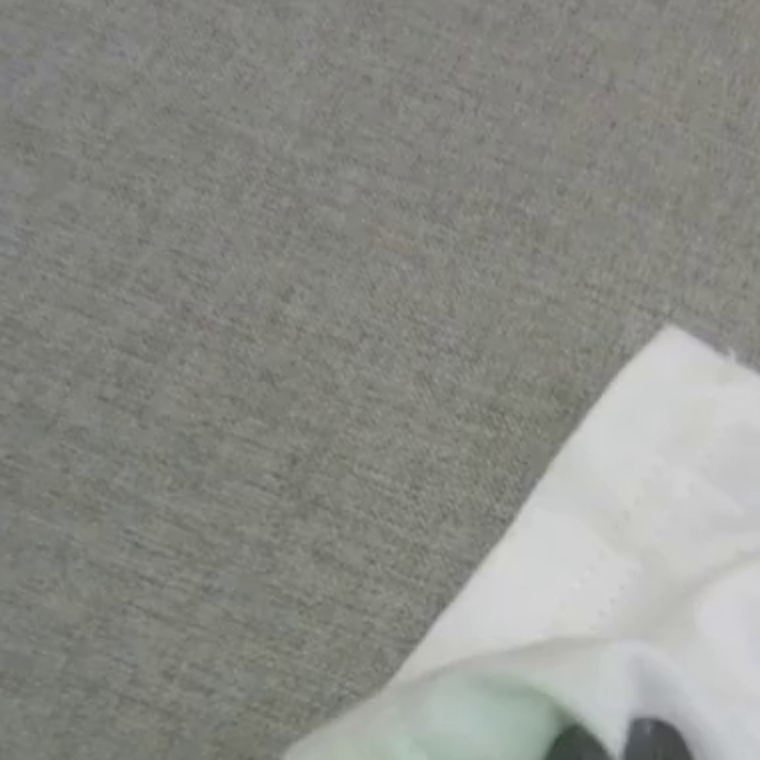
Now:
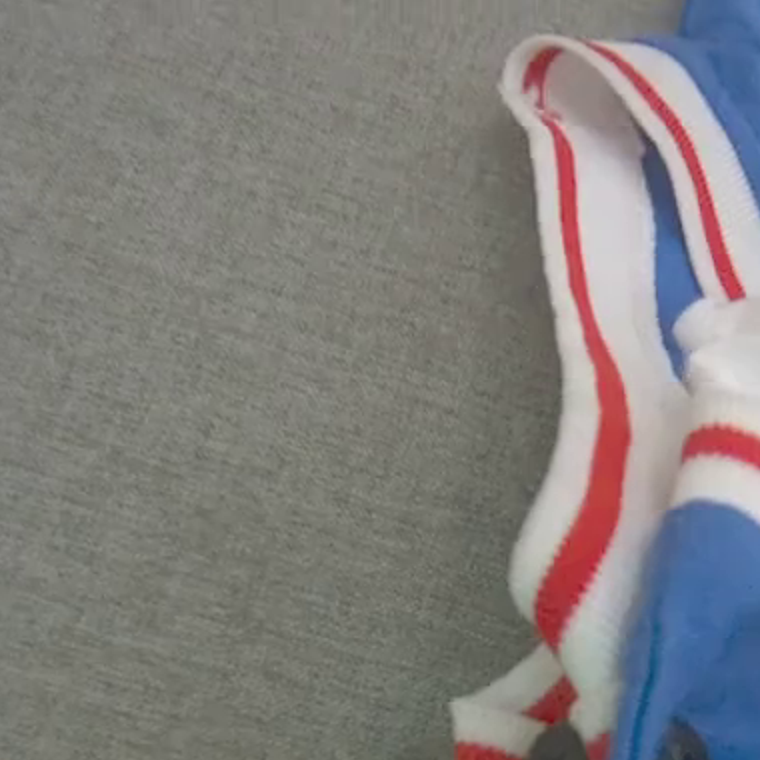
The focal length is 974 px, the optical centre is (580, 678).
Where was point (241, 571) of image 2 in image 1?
[302, 440]
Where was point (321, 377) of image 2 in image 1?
[417, 254]
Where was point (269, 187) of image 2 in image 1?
[386, 74]
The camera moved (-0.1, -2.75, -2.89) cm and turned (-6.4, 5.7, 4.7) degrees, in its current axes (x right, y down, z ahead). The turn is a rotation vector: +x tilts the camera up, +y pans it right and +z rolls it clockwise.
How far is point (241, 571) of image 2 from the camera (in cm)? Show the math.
Match in image 1: (302, 440)
Lens distortion: small
Without the rotation = (302, 440) rotated by (6.4, -5.7, -4.7) degrees = (157, 340)
Disparity in y = 340 − 571 = -231 px
Pixels from centre = 340 − 678 = -338 px
Depth = (focal length × move down − pixels from centre × move ahead) ÷ disparity = (974 × (-2.75) − (-338) × (-2.89)) ÷ (-231) = (-2678.5 − 976.82) ÷ (-231) = -3655.32 ÷ (-231) = 15.8 cm
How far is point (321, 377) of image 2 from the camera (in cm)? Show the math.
Match in image 1: (417, 254)
Lens distortion: small
Without the rotation = (417, 254) rotated by (6.4, -5.7, -4.7) degrees = (261, 125)
Disparity in y = 125 − 377 = -252 px
Pixels from centre = 125 − 678 = -553 px
Depth = (focal length × move down − pixels from centre × move ahead) ÷ disparity = (974 × (-2.75) − (-553) × (-2.89)) ÷ (-252) = (-2678.5 − 1598.17) ÷ (-252) = -4276.67 ÷ (-252) = 17.0 cm
